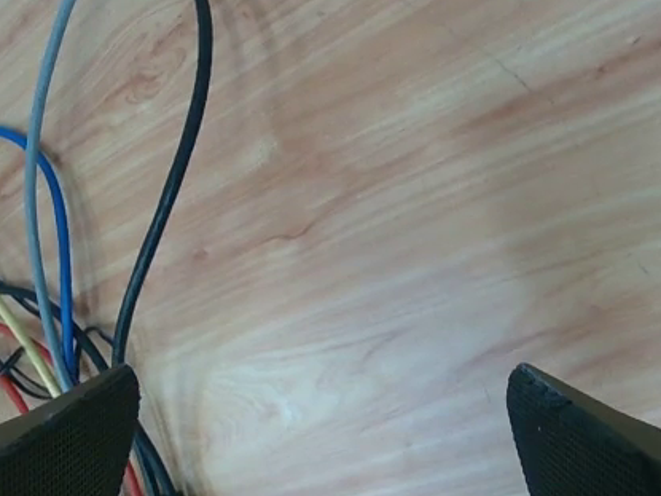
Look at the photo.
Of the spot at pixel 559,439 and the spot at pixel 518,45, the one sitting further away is the spot at pixel 518,45.
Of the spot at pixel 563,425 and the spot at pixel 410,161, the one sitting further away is the spot at pixel 410,161.
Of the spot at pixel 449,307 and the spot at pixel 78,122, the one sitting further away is the spot at pixel 78,122.
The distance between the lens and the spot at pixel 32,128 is 354 millimetres.
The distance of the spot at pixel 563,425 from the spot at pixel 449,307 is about 153 millimetres.
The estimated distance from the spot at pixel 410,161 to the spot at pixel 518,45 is 63 millimetres.
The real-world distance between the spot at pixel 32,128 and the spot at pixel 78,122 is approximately 25 millimetres.
